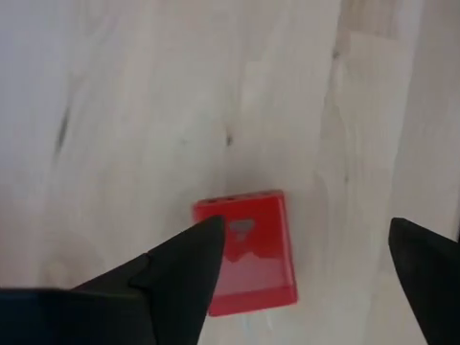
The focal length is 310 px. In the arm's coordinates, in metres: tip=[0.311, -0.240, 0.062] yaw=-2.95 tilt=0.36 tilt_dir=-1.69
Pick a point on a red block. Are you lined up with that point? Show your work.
Red block: pixel (246, 251)
Going straight down, the gripper lands at: (289, 214)
Offset right in the picture ≈ -0.021 m
Offset up in the picture ≈ -0.017 m
Picture right, in the arm's axes = (cos(yaw), sin(yaw)) = (cos(-2.95), sin(-2.95)) = (-0.982, -0.190)
Picture up, in the arm's axes = (-sin(yaw), cos(yaw)) = (0.190, -0.982)
Move = offset right × picture right + offset up × picture up = -0.021 × (-0.982, -0.190) + (-0.017) × (0.190, -0.982) = (0.017, 0.021) m
Goal = tip + move = (0.311, -0.240) + (0.017, 0.021) = (0.328, -0.219) m
Distance to move = √(0.017² + 0.021²) = 0.027 m
Lined up (within 0.02 m)? 0.027 ≥ 0.02, so no
